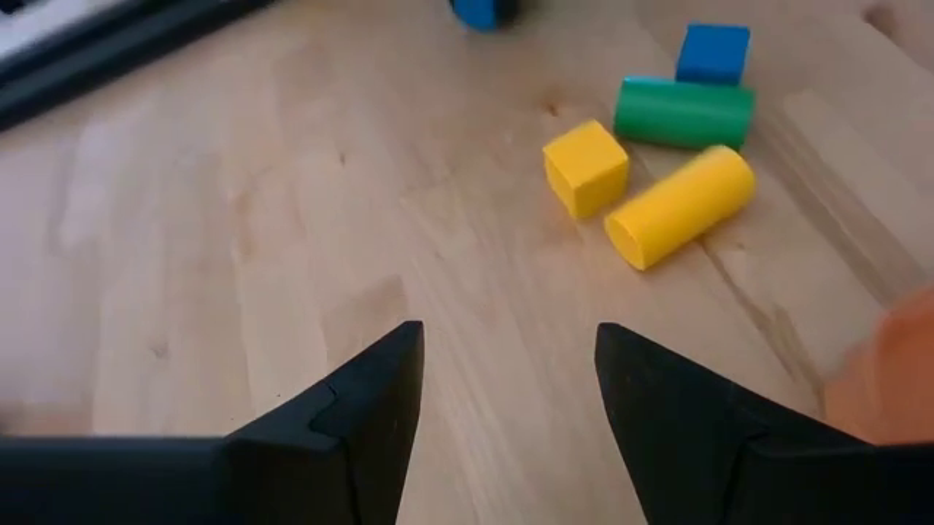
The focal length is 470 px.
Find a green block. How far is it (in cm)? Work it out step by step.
Pixel: (673, 114)
Edge pixels: (617, 107), (749, 121)
Size in pixels = √((749 - 617)² + (121 - 107)²) = 133 px
Physical size ≈ 5.9 cm
Distance from the camera = focal length × physical size / size in pixels = 470 × 5.9 / 133 = 20.8 cm
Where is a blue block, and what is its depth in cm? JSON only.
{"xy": [711, 60], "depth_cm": 22.4}
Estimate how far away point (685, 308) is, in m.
0.209
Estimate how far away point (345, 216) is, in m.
0.275
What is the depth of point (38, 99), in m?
0.387
